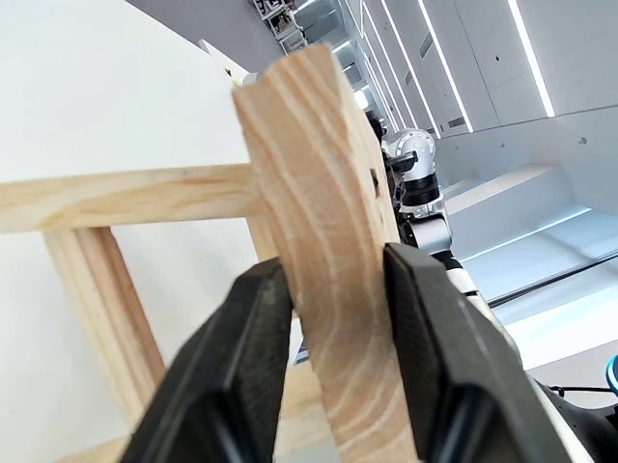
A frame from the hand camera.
Operator: Where in the image can you see a crossbar? Don't guess: give "not visible" if it isn't shown.
Robot: (126, 199)
Operator: Judging from the image, how far is the spot at (159, 184) from the spot at (332, 194)? Answer in a sentence.
Robot: Measured in 3D, the distance from the spot at (159, 184) to the spot at (332, 194) is 0.071 m.
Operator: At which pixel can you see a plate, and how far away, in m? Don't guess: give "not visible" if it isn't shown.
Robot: not visible
Operator: Please tell me whether the spot at (333, 282) or the spot at (100, 285) is farther from the camera. Answer in a sentence.
Robot: Of the spot at (333, 282) and the spot at (100, 285), the more distant from the viewpoint is the spot at (100, 285).
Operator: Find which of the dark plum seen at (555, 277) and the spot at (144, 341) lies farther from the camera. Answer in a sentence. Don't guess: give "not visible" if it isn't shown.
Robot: not visible
